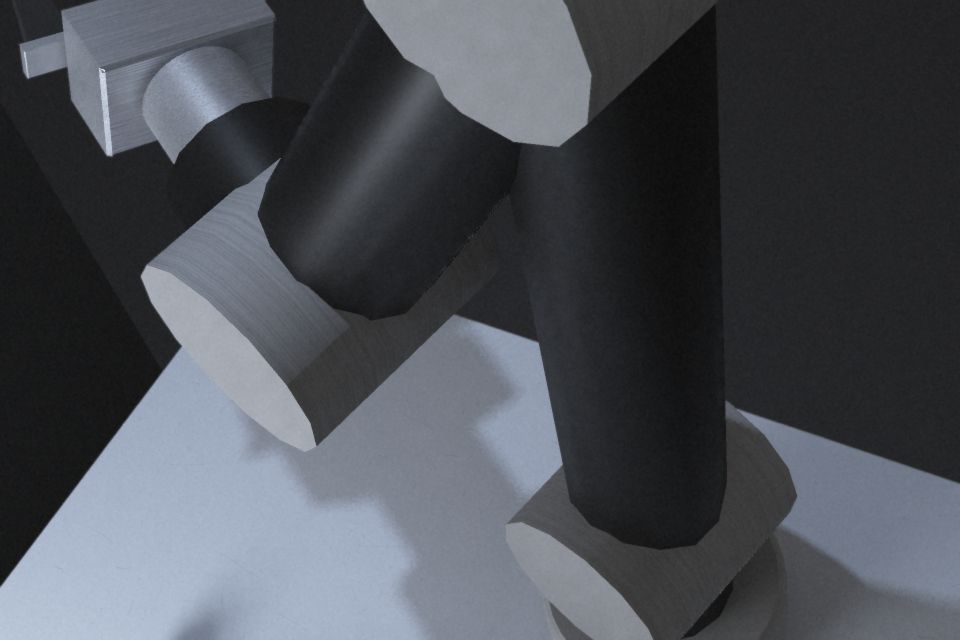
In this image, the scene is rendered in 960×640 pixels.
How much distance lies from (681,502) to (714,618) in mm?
140

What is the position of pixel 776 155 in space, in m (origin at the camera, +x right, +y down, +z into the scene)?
(0.420, -0.233, 2.160)

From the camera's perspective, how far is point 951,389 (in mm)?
1877

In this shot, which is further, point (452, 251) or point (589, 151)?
point (452, 251)

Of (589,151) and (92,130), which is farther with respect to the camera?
(92,130)

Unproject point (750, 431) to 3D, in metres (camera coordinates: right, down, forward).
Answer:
(0.134, 0.055, 0.755)

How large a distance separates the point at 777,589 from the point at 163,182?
5.607 feet

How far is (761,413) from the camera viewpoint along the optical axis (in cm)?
190.6

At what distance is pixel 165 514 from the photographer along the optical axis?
0.96 metres

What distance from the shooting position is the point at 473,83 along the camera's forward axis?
0.47 meters

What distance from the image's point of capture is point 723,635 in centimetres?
80.7

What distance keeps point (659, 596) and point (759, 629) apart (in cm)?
10.5

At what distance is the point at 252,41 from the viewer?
706mm

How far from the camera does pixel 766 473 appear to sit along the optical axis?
29.76 inches

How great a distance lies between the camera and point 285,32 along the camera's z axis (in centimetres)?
252.0

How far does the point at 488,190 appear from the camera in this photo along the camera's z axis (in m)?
0.54

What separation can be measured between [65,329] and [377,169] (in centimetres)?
81.3

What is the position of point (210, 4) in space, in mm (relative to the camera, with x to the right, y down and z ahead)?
(-124, -145, 703)

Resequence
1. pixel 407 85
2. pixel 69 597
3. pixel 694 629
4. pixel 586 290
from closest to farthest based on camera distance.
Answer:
pixel 407 85, pixel 586 290, pixel 694 629, pixel 69 597

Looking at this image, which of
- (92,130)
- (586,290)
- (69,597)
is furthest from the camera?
(69,597)

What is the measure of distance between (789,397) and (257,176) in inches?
54.31

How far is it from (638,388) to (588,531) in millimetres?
138
